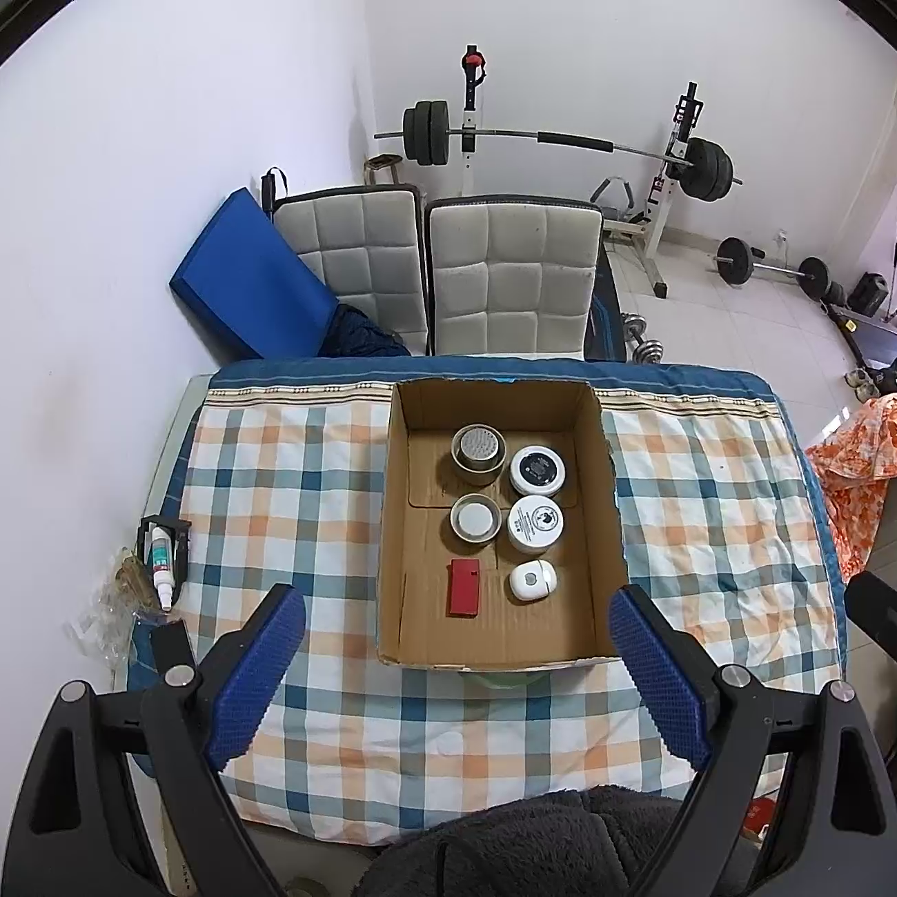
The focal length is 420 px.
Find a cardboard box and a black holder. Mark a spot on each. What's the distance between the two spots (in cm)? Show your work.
Cardboard box: at (427, 610), depth ≈ 49.4 cm
Black holder: at (183, 545), depth ≈ 52.2 cm
Difference across the image ≈ 37.0 cm
Depth difference = 52.2 - 49.4 = 2.8 cm
Total distance = √(difference across the image² + depth difference²) = √(37.0² + 2.8²) = 37.1 cm
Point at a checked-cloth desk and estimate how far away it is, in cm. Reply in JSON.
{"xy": [287, 497], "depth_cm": 56.5}
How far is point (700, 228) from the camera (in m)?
1.967
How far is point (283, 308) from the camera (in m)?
0.875
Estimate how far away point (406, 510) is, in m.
0.556
